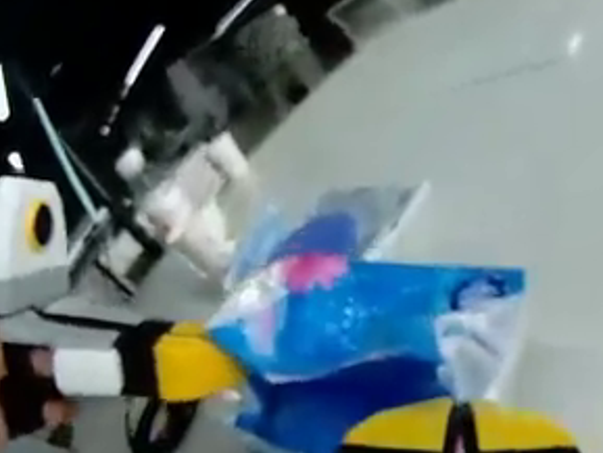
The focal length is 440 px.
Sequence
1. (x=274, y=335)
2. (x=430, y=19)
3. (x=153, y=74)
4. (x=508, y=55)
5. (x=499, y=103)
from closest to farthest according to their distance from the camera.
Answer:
1. (x=274, y=335)
2. (x=499, y=103)
3. (x=508, y=55)
4. (x=430, y=19)
5. (x=153, y=74)

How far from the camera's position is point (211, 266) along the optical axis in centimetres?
45.1

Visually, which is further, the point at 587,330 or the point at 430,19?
the point at 430,19

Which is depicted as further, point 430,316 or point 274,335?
point 274,335

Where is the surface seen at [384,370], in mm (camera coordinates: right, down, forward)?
(28, 53, 154)

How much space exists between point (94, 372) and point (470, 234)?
219 mm

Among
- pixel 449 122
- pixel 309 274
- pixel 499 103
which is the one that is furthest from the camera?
pixel 449 122

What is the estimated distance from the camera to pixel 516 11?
542 mm

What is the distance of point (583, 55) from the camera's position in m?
0.313

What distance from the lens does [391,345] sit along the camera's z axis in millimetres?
158

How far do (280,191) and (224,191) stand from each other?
13.38 inches

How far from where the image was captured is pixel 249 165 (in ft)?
3.008

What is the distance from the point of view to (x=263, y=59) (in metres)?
4.643

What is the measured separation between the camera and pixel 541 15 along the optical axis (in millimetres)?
459

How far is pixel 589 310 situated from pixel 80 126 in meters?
5.602

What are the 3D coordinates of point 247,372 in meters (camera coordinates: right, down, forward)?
(-0.028, 0.065, 0.195)

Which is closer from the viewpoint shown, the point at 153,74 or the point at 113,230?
the point at 113,230

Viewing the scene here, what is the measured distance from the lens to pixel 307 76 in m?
4.439

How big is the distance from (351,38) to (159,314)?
2750 millimetres

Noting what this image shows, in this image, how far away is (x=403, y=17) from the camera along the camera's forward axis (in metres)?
2.632

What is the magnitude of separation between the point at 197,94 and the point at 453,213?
16.492ft

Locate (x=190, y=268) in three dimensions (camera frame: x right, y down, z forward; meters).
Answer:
(-0.170, 0.062, 0.651)

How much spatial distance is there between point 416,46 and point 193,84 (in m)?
4.525
